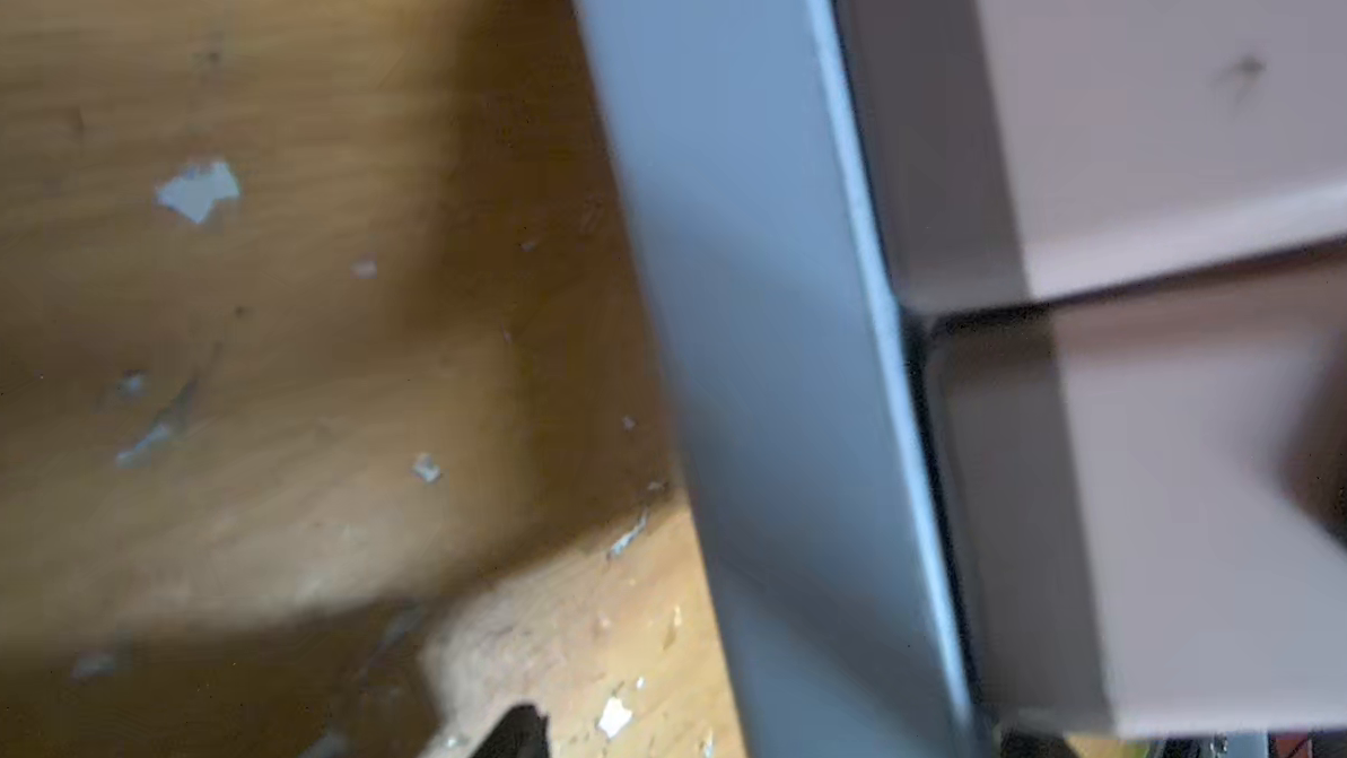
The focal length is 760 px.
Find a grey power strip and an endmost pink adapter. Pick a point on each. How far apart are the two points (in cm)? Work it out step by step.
Grey power strip: at (702, 149), depth ≈ 7.4 cm
Endmost pink adapter: at (1170, 533), depth ≈ 7.1 cm
Offset in the image plane ≈ 5.5 cm
Depth offset = 7.4 - 7.1 = 0.3 cm
Straight-line distance = √(offset in the image plane² + depth offset²) = √(5.5² + 0.3²) = 5.5 cm
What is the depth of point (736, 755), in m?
0.145
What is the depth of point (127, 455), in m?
0.075
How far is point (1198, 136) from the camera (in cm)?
6.4
